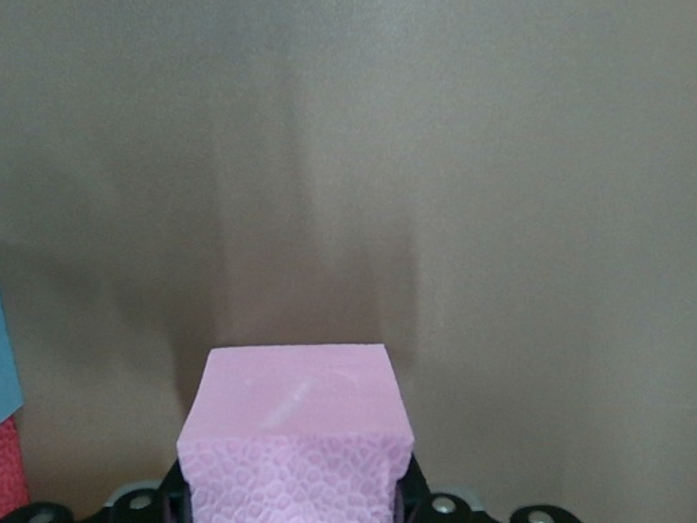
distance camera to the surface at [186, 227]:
16.9 cm
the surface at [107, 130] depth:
16.2 cm
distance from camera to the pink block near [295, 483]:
12.5 cm
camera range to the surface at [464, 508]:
11.2 cm
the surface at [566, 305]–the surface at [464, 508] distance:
9.8 cm
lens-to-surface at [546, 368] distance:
19.0 cm
